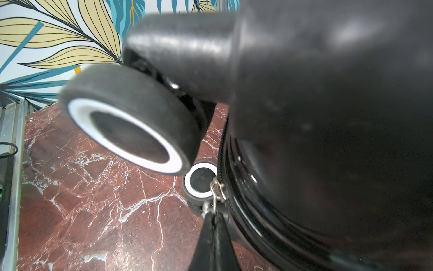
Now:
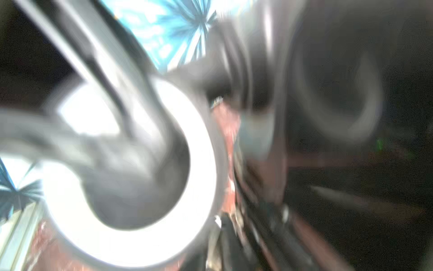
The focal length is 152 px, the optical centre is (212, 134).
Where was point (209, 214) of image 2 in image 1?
moved
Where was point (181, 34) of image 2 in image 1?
out of view
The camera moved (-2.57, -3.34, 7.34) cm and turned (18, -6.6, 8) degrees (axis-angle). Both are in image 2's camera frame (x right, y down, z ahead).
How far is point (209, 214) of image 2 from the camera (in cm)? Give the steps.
Match in image 1: it moved, so can't triangulate
Depth: about 6.1 cm
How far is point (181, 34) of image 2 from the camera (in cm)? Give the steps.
Match in image 1: out of view, so can't triangulate
Depth: about 51.5 cm
